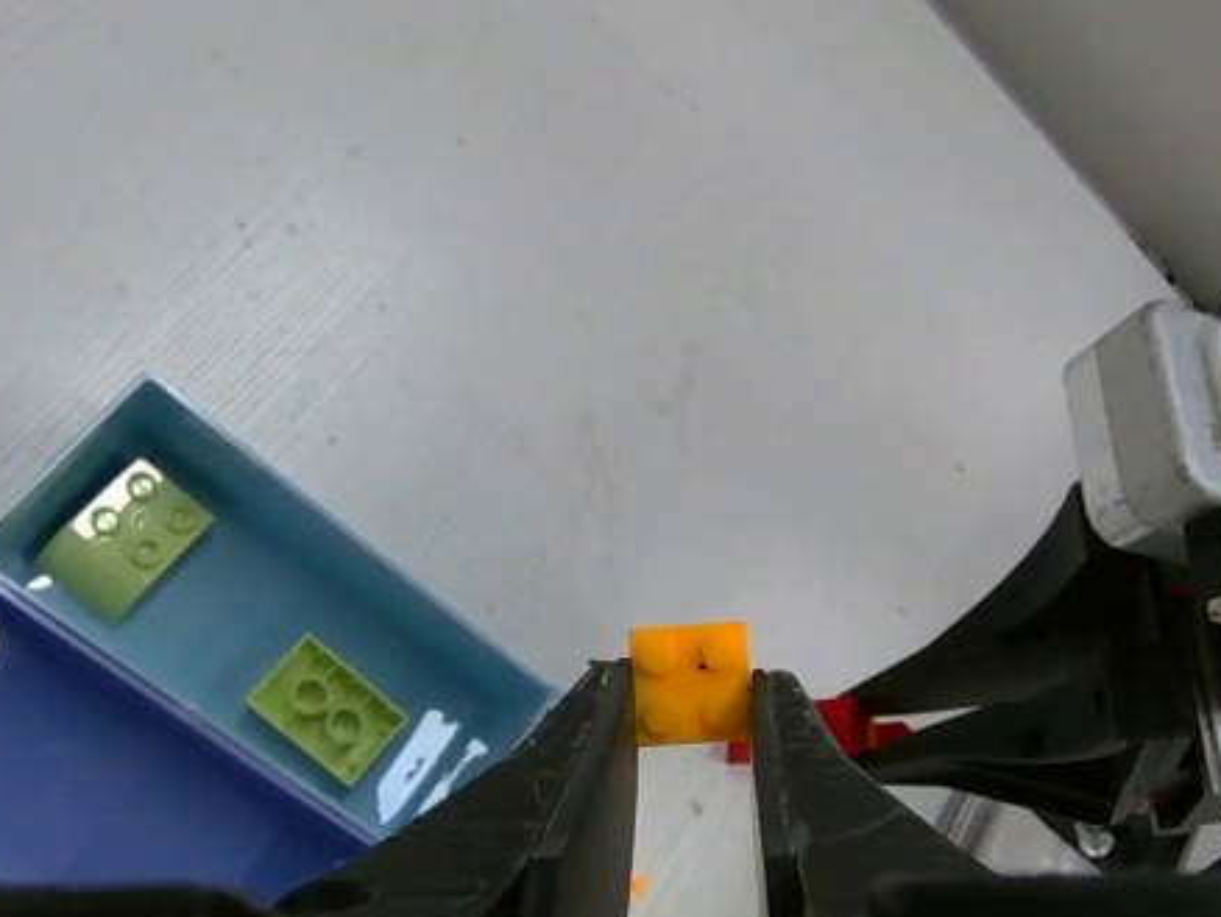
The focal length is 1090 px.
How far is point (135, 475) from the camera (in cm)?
36.3
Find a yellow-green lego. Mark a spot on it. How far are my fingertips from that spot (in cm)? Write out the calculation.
Where the fingertips would meet: at (689, 692), depth ≈ 14.9 cm
Yellow-green lego: at (313, 698), depth ≈ 38.5 cm
Ahead = object depth − fingertip depth = 38.5 − 14.9 = 23.6 cm
Right of the fingertips ≈ -14.2 cm
Down from the fingertips ≈ 2.8 cm
Total distance = √(ahead² + right² + down²) = √(23.6² + (-14.2)² + 2.8²) = 27.7 cm
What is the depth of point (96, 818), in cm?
36.3
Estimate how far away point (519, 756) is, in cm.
10.8
